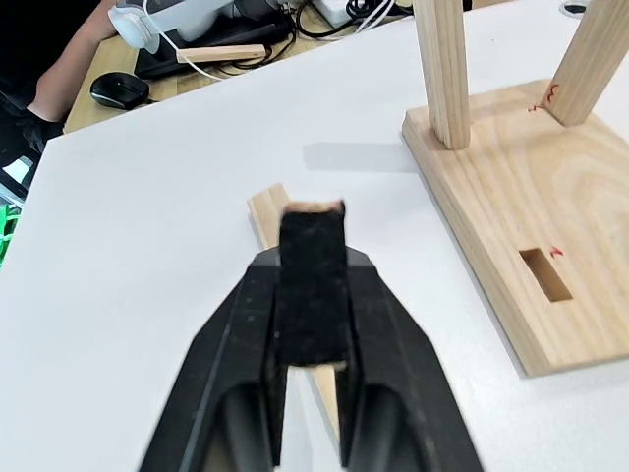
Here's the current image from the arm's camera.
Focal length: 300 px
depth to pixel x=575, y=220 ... 19 cm.
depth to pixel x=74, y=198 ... 35 cm.
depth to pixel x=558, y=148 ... 23 cm.
